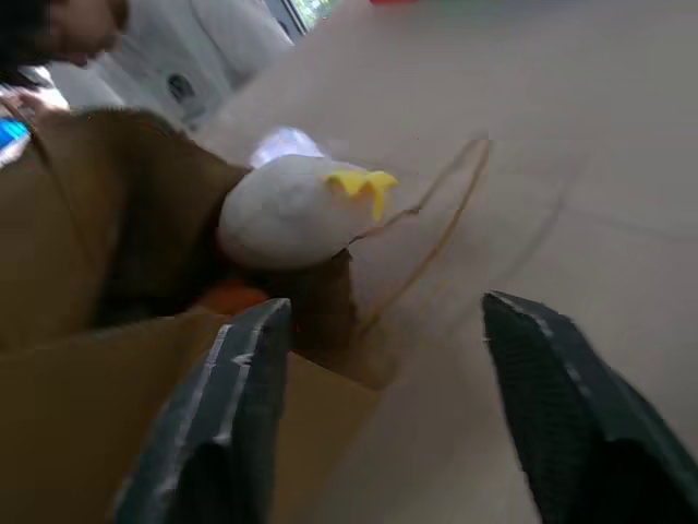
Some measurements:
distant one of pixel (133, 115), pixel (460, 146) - Pixel (460, 146)
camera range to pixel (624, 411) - 6.1 centimetres
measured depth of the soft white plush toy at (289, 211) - 17.8 centimetres
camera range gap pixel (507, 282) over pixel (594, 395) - 13.5 centimetres
